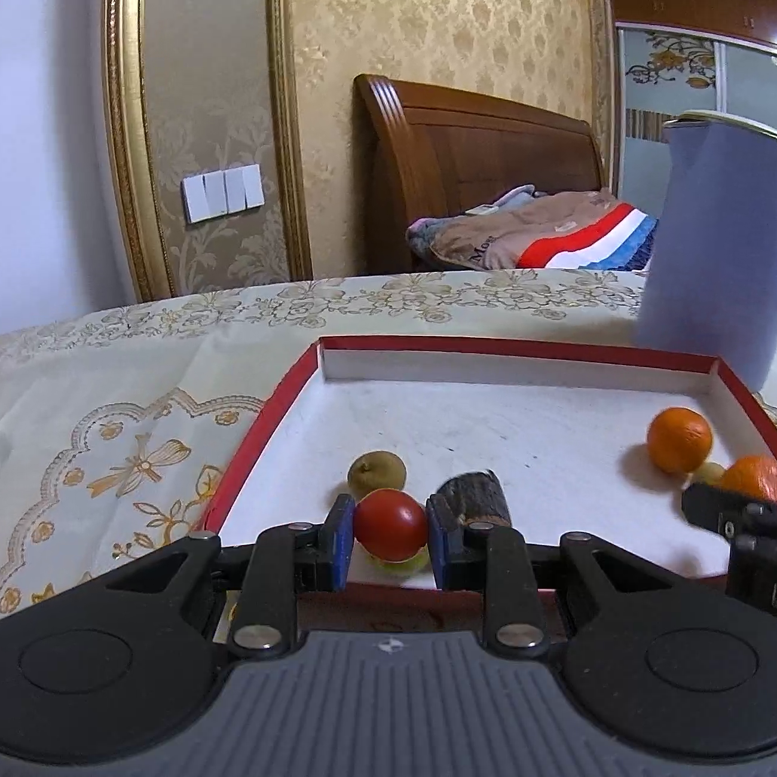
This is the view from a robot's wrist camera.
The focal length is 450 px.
### how far away is the small red tomato at pixel (x=388, y=519) from the wooden headboard at pixel (x=448, y=149)
Round it.
1.30 m

### Which of these two is further from the camera: the small red tomato, the wooden headboard?
the wooden headboard

### Verify: width of the small red tomato > 0.04 m?
no

